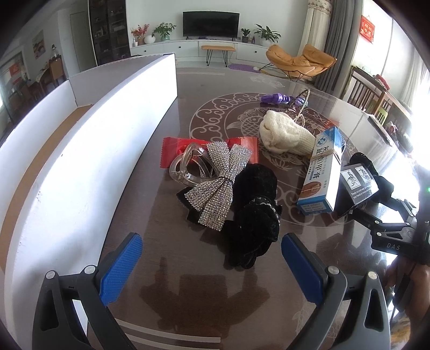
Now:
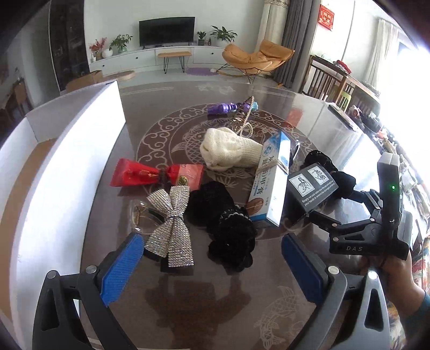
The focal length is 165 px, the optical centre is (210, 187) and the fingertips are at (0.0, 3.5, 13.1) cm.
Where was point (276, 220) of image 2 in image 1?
[332, 205]
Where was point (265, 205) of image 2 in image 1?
[323, 187]
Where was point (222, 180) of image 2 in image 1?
[277, 162]
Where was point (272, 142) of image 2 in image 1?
[326, 135]
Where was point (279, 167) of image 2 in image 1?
[335, 157]
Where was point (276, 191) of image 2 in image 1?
[333, 177]
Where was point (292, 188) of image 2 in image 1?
[343, 179]
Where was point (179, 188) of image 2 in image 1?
[241, 149]
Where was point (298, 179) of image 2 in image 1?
[347, 173]
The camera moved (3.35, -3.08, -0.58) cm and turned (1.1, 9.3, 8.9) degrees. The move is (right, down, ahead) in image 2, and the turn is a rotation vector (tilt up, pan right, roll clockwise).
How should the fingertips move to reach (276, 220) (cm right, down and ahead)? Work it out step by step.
Match in image 1: (332, 205)
Lens distortion: too large to triangulate
Depth by eye ~ 15.6 cm
Right of the camera ~ 6.7 cm
Down from the camera ~ 3.4 cm
From the fingertips = (right, down, depth) - fingertips = (6.7, 3.4, 15.6) - (0.0, 3.5, 13.1) = (6.7, -0.1, 2.5) cm
Would closing now pinch that exact spot? no
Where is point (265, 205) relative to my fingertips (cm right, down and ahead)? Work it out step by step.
Match in image 1: (323, 187)
Lens distortion: too large to triangulate
Depth by eye ~ 16.1 cm
Right of the camera ~ 5.6 cm
Down from the camera ~ 1.8 cm
From the fingertips = (right, down, depth) - fingertips = (5.6, 1.8, 16.1) - (0.0, 3.5, 13.1) = (5.6, -1.7, 3.0) cm
Would closing now pinch that exact spot? no
